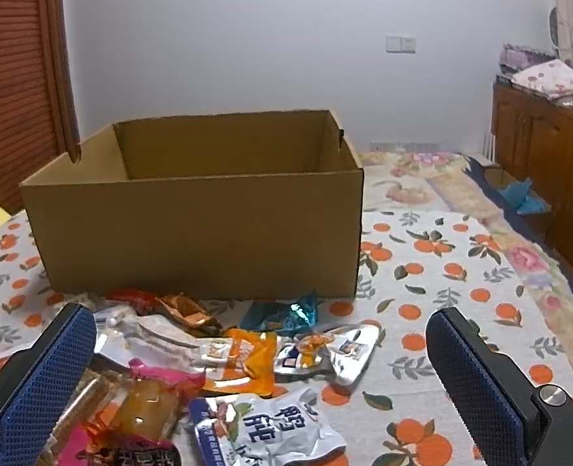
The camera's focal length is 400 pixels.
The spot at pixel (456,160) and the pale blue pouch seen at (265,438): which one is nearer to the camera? The pale blue pouch seen at (265,438).
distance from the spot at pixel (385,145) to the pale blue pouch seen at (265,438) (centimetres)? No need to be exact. 219 centimetres.
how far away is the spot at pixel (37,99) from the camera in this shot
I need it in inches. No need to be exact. 43 inches.
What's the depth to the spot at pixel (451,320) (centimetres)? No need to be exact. 10 centimetres.
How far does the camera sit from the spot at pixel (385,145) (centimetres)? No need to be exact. 224 centimetres.
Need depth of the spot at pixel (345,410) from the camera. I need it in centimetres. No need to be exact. 25 centimetres.
